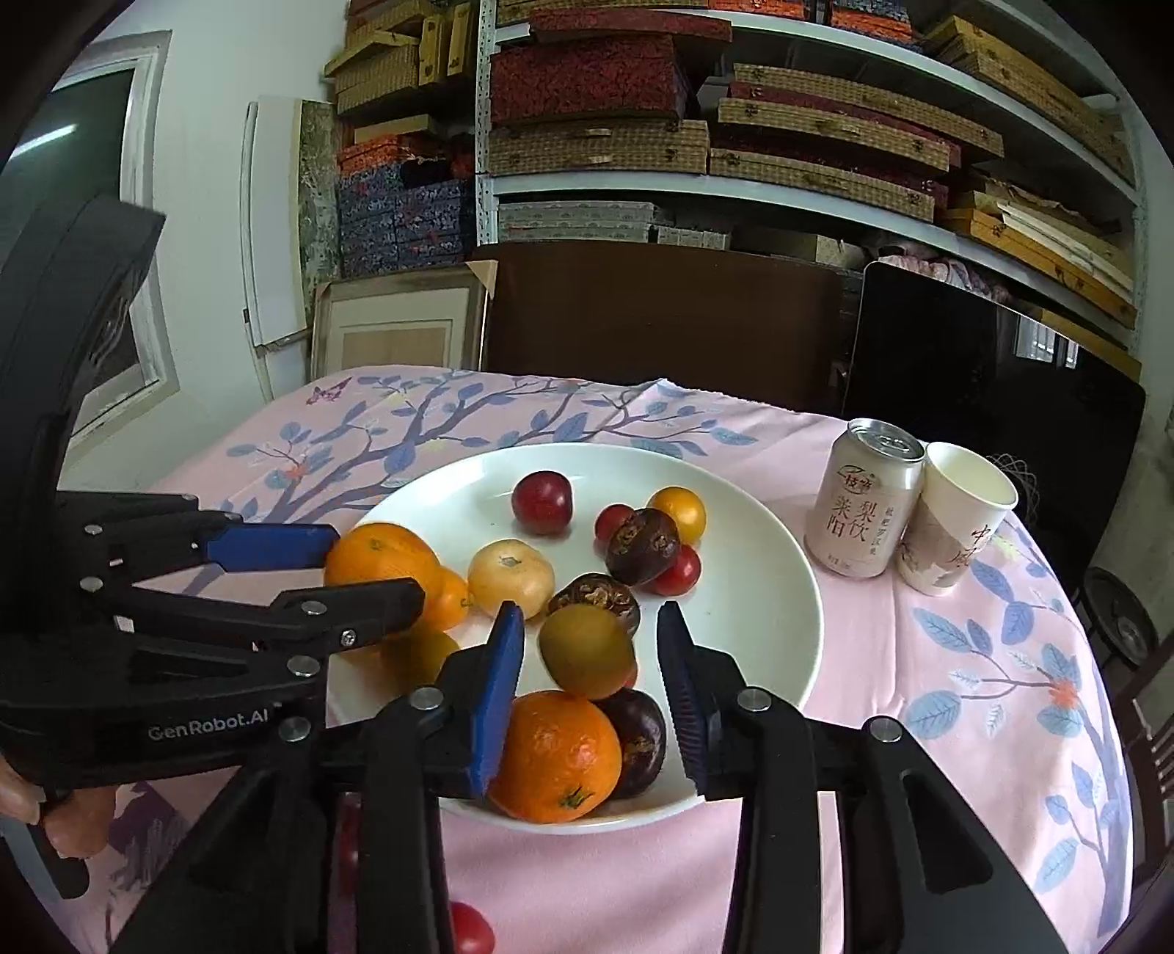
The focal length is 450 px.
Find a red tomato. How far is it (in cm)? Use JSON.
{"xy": [682, 574], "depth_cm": 22.7}
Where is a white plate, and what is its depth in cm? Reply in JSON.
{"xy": [752, 604], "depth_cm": 22.4}
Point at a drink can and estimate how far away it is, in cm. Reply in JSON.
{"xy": [858, 518], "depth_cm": 23.3}
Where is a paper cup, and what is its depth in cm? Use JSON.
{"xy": [963, 501], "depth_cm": 19.1}
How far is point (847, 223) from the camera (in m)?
0.81
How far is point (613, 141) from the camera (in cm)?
77.4
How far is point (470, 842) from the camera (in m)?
0.13
